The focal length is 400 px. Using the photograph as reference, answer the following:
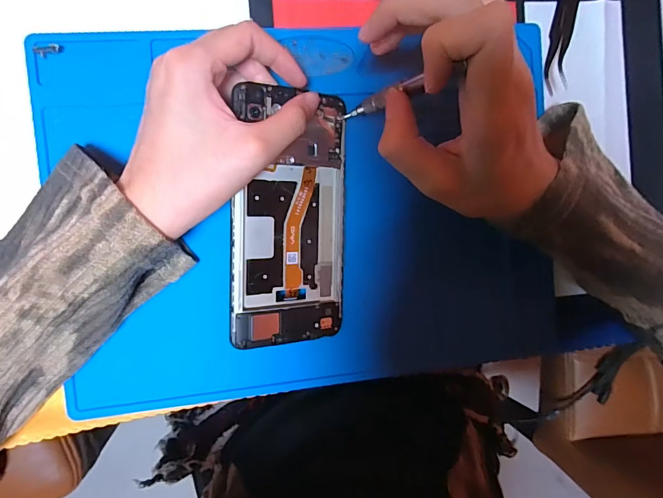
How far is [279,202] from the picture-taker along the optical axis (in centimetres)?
23.4

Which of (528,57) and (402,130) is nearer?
(402,130)

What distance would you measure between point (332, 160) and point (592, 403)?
26.01 inches

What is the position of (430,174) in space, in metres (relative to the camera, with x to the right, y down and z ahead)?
(0.048, -0.037, 0.190)

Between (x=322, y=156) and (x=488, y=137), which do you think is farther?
(x=322, y=156)

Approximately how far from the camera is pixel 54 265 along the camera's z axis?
0.187 metres

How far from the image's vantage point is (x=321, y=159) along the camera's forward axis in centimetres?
23.9

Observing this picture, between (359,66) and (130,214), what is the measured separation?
0.163 m

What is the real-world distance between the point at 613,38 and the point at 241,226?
28.7 centimetres

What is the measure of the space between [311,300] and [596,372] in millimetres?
605

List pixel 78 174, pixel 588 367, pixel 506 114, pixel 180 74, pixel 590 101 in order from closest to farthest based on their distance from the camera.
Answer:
1. pixel 506 114
2. pixel 180 74
3. pixel 78 174
4. pixel 590 101
5. pixel 588 367

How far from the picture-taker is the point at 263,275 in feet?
0.769

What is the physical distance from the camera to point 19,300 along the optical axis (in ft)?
0.614

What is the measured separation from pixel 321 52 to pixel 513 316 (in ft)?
0.726

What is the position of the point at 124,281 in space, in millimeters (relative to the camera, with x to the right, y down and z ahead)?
(-105, 16, 203)

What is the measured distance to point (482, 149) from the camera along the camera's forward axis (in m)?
0.164

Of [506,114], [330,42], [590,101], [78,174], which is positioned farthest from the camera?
[590,101]

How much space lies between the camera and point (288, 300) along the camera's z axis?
0.801ft

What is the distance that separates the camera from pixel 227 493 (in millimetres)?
341

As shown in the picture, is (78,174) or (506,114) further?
(78,174)

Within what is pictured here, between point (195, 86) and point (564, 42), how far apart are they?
0.786 feet

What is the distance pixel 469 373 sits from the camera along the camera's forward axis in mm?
468

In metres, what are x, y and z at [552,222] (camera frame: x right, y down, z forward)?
(0.118, -0.015, 0.212)
